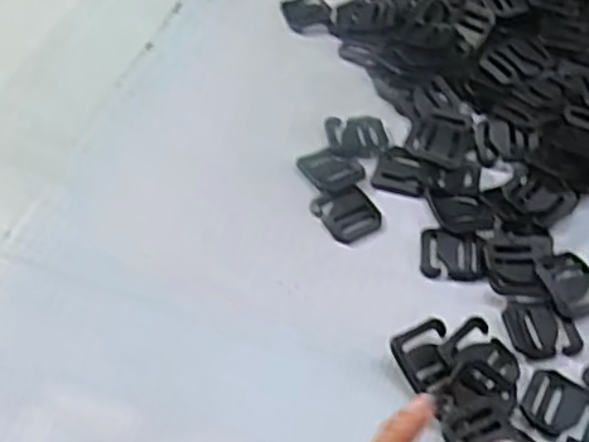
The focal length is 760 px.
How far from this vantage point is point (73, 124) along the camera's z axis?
466 millimetres

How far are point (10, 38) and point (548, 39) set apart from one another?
1.173 feet

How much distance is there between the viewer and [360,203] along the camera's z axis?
417mm

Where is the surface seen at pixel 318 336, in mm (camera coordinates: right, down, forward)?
(12, 56, 371)

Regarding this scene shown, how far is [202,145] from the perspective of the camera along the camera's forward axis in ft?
1.47

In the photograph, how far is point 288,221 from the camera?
1.352 ft

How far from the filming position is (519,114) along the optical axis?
44.3 cm

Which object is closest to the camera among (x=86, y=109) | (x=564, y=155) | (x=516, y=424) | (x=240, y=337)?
(x=516, y=424)

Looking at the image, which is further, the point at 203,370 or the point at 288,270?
the point at 288,270

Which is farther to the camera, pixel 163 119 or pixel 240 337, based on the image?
pixel 163 119

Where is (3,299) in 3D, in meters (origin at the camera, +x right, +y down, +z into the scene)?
(-0.146, 0.039, 0.384)

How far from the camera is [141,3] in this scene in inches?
21.43

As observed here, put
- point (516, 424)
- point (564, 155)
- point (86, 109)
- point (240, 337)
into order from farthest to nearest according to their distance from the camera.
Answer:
1. point (86, 109)
2. point (564, 155)
3. point (240, 337)
4. point (516, 424)

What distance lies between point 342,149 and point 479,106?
0.308ft

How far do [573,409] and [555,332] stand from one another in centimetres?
4.0

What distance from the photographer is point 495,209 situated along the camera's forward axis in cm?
41.1

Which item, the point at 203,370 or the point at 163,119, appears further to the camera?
the point at 163,119

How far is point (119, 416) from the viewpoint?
1.127 feet

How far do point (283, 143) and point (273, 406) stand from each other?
163 mm

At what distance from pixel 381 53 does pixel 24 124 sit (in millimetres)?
228

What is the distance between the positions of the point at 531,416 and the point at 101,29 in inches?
14.67

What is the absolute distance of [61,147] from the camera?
45.4cm

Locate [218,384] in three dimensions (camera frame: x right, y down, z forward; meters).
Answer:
(-0.035, 0.076, 0.354)
